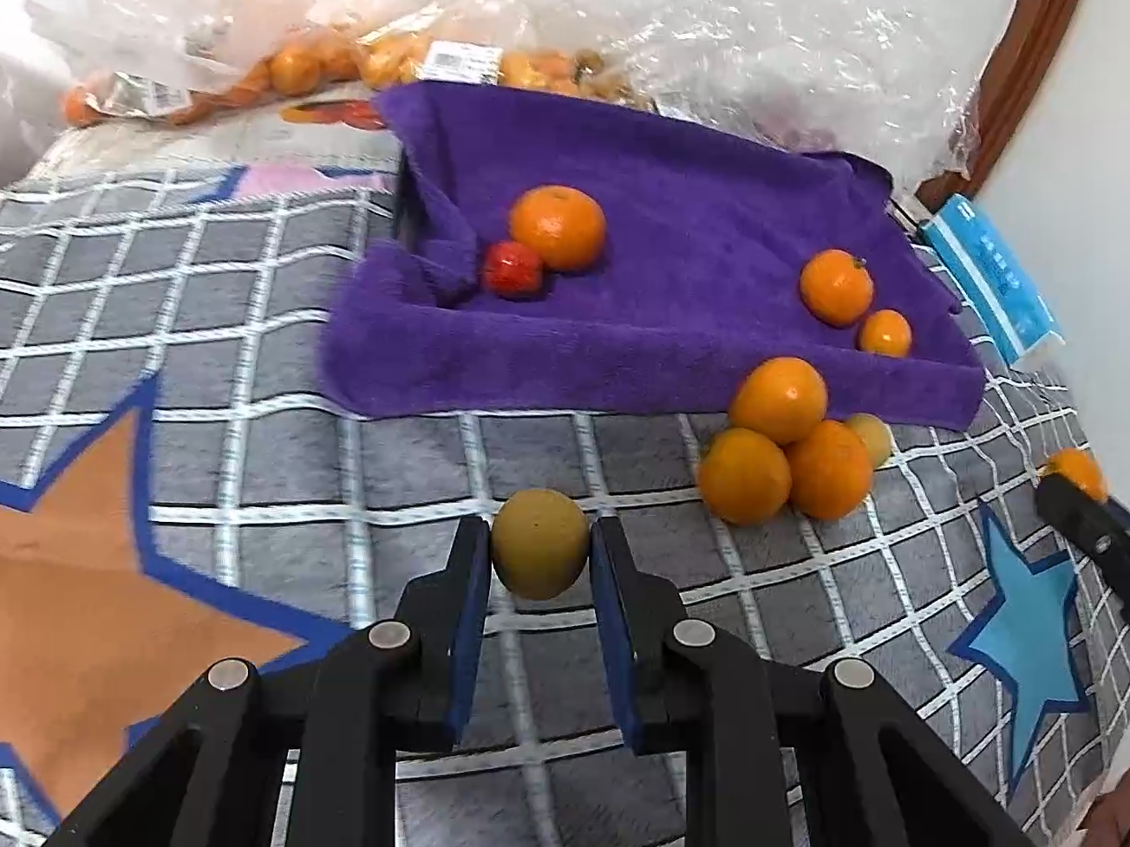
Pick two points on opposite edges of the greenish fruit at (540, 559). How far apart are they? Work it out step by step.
Actual size: about 2.5 cm
Edge pixels: (540, 489), (540, 601)
Apparent size = 601 - 489 = 112 px
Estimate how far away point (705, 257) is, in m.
0.272
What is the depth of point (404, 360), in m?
0.164
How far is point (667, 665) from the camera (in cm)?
7.2
